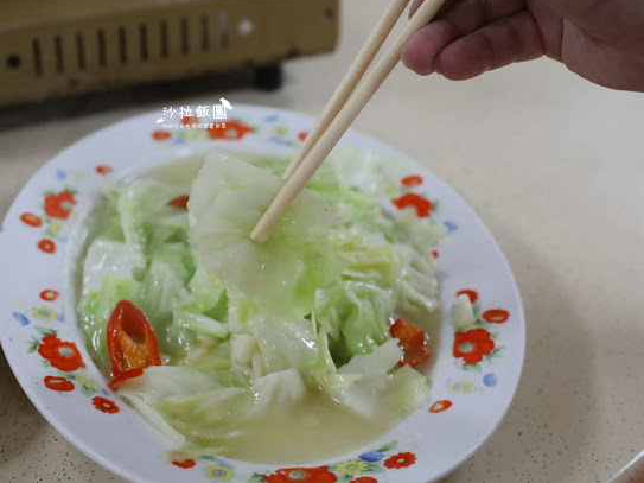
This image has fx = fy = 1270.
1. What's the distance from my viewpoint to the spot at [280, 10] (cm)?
74 centimeters
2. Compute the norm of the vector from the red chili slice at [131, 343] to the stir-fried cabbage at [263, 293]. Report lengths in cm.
7 centimeters
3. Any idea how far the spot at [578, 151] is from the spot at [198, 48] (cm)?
24 centimeters
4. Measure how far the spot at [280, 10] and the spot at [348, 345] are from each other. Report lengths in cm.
24 centimeters
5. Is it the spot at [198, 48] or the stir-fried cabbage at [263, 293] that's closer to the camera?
the stir-fried cabbage at [263, 293]
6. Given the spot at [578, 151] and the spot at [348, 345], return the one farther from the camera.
the spot at [578, 151]
